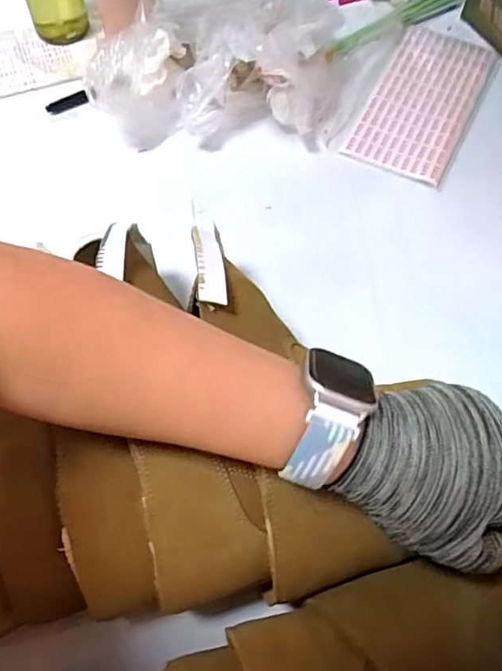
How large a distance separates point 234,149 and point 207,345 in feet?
1.28

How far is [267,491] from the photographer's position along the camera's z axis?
0.32 meters

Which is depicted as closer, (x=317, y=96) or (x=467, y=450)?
(x=467, y=450)

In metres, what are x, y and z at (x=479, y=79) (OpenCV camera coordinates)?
(0.265, -0.297, 0.674)

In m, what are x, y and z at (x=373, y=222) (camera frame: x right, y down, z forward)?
(0.123, -0.114, 0.576)

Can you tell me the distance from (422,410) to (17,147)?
0.54m

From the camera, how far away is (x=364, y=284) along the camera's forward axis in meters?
0.56

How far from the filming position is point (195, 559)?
1.035 feet

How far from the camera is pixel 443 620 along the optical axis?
1.029 feet

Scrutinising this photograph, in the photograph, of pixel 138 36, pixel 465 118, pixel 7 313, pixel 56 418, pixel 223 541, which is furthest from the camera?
pixel 465 118

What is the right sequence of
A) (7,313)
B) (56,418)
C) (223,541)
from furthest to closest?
(223,541) > (56,418) > (7,313)

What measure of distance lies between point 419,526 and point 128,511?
16.2 centimetres

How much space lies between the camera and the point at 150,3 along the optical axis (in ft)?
1.88

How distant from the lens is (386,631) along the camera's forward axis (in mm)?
307

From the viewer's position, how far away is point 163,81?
0.62m

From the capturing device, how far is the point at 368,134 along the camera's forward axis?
616 mm

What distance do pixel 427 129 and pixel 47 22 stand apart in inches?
18.42

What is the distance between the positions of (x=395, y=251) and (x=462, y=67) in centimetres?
28.3

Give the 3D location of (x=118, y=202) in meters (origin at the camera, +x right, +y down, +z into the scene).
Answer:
(-0.145, -0.146, 0.616)

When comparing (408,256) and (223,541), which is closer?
(223,541)

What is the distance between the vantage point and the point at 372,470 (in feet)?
0.92

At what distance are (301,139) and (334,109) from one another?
0.05 metres
